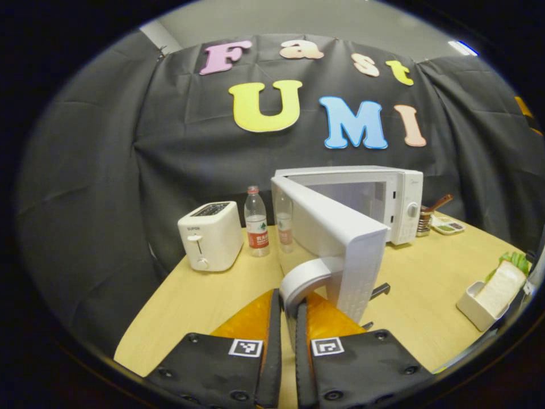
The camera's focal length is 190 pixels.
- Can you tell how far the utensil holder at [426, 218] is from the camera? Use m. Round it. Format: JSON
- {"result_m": 0.49}
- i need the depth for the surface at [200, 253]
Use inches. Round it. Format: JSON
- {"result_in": 18}
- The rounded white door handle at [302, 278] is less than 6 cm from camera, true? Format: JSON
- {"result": false}
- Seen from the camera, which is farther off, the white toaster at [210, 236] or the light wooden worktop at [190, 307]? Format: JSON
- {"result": "white toaster"}
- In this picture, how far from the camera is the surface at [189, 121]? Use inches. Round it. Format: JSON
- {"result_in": 27}
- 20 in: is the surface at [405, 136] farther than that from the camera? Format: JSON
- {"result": true}
